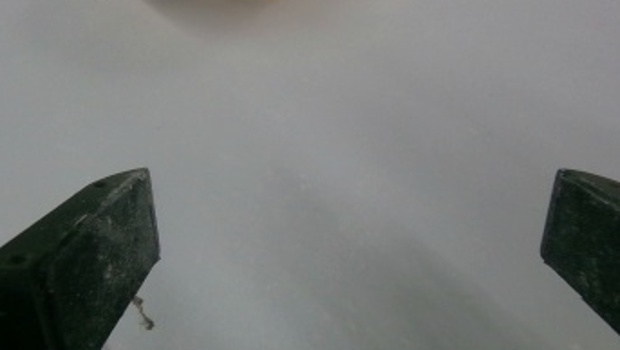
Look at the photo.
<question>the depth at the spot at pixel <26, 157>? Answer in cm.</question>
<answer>Estimated at 18.0 cm.</answer>
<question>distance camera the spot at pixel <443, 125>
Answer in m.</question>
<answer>It's roughly 0.159 m from the lens.</answer>
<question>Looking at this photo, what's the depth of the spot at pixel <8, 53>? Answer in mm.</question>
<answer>Maybe 217 mm.</answer>
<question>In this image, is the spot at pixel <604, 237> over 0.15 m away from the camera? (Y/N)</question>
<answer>N</answer>
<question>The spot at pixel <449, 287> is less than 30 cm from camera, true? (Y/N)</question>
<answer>Y</answer>
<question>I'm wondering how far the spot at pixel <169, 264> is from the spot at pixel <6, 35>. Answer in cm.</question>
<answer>I get 18.5 cm.</answer>
